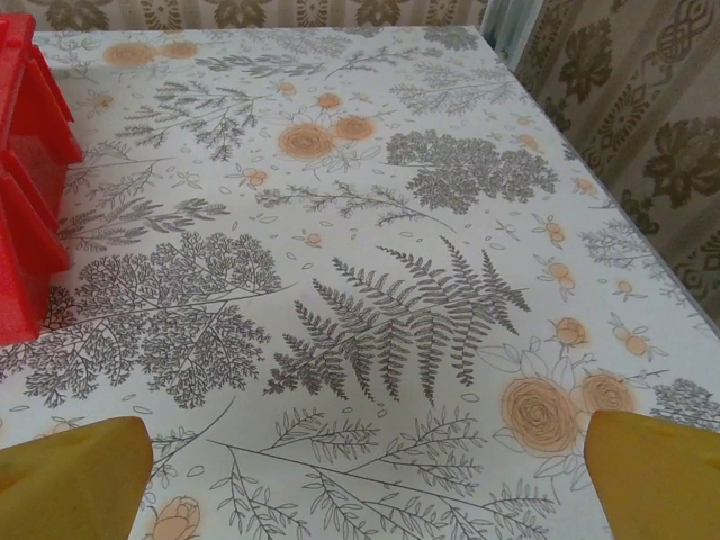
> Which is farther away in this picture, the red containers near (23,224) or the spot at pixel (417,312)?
spot at pixel (417,312)
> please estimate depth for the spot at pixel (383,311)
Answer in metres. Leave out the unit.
0.248
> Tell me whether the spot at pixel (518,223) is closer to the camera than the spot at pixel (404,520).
No.
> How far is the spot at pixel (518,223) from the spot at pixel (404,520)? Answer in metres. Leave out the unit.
0.201
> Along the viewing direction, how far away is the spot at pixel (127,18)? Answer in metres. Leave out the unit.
0.398
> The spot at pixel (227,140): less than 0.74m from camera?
Yes.
